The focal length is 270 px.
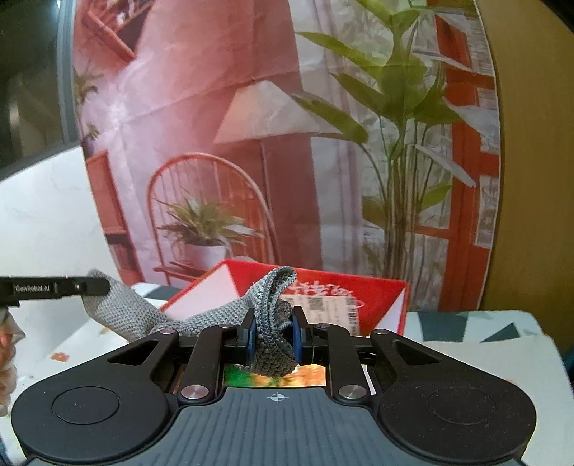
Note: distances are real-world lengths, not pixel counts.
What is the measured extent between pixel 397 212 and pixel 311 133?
0.23 metres

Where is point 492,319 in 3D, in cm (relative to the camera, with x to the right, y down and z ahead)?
(40.3, 12.8, 36.4)

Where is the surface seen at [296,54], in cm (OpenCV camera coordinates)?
(4.1, -38.1, 41.8)

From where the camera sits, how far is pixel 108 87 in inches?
24.04

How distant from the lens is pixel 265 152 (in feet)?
1.78

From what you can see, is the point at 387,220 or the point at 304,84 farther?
the point at 387,220

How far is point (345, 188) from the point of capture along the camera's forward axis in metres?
0.51

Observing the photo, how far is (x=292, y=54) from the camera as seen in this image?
421 millimetres

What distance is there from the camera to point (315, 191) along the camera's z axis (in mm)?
541

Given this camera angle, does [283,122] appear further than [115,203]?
No

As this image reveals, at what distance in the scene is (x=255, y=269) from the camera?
0.43 meters

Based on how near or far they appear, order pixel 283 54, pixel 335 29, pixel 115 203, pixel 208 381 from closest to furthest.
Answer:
pixel 208 381, pixel 335 29, pixel 283 54, pixel 115 203

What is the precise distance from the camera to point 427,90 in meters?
0.36

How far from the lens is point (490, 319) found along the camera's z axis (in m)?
0.37

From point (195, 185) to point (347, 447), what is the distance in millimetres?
675

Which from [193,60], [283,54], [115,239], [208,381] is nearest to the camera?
[208,381]

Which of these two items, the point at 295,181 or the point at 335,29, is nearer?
the point at 335,29

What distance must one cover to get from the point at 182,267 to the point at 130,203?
0.28 m

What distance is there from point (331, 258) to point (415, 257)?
0.19 metres

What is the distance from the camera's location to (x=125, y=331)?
19.7 cm

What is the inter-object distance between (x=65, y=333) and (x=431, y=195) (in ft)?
5.07

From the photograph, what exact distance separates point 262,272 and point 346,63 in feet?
1.35

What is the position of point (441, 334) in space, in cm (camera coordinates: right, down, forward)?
(27.9, 14.0, 37.2)
